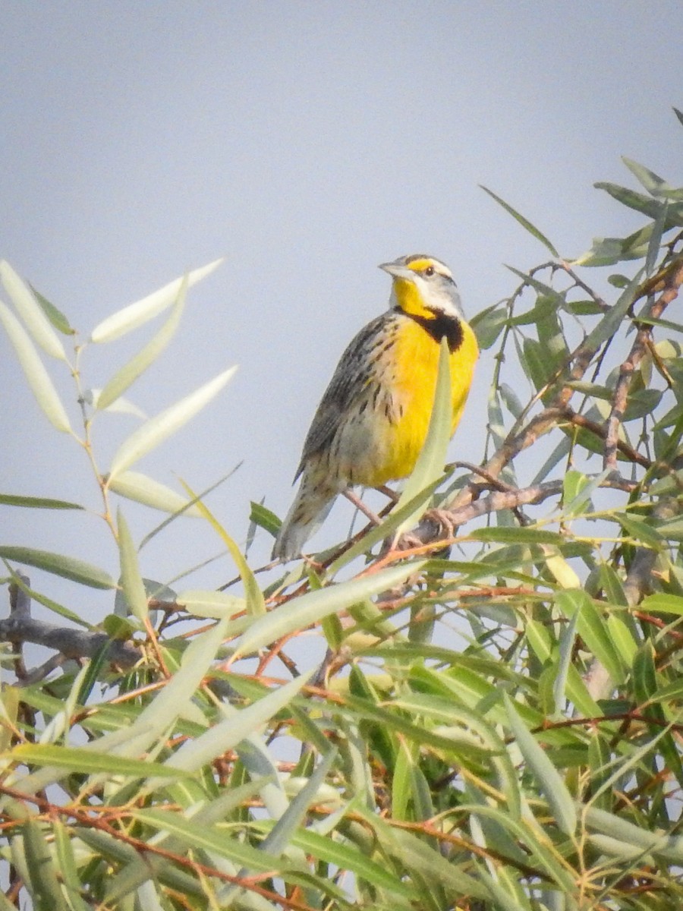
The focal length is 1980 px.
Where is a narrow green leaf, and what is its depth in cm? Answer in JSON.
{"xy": [431, 446], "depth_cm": 116.5}
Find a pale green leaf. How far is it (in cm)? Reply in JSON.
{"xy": [319, 606], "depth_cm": 108.7}
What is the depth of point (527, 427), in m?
1.391
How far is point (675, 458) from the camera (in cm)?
134.6
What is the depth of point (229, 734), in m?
1.044
